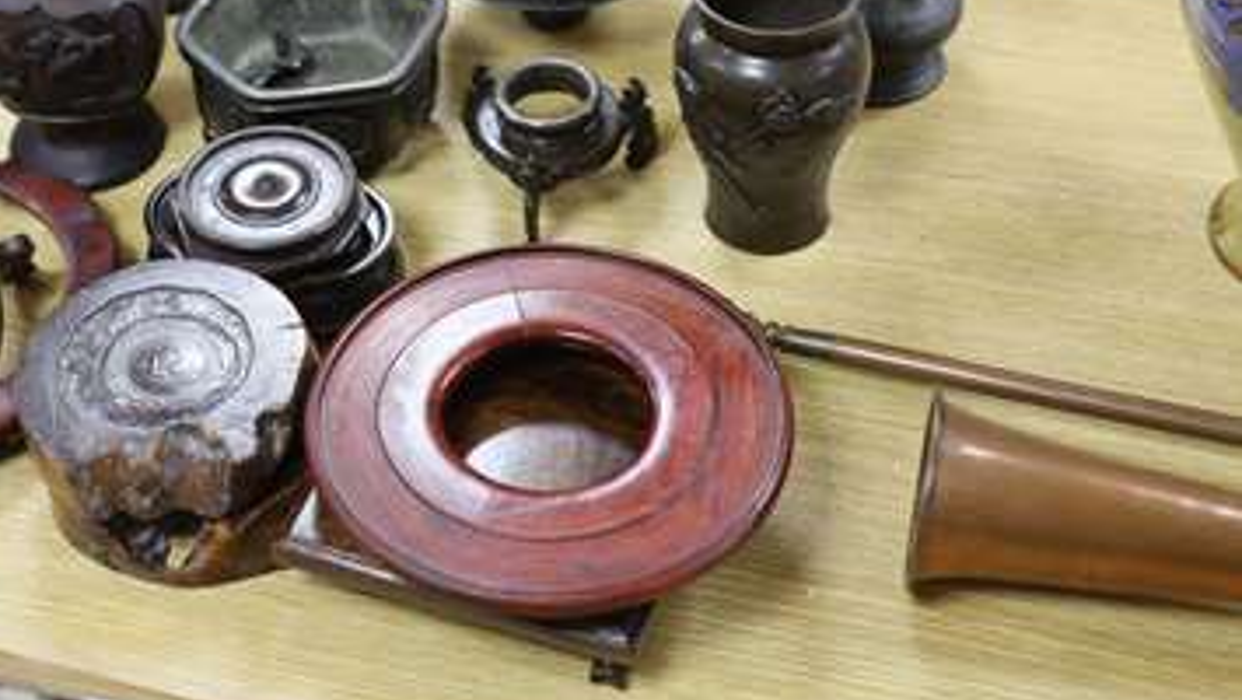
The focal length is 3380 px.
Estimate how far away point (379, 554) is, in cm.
149.1
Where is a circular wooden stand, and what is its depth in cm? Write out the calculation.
Position in the image: (593, 474)
Endpoints: (306, 432), (788, 428)
Size in pixels = √((788 − 306)² + (432 − 428)²) = 482 px
Real size ≈ 21.9 cm
Distance from the camera = focal length × real size / size in pixels = 3380 × 21.9 / 482 = 153.6 cm
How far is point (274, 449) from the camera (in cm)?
152.0
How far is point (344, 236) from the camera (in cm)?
160.8
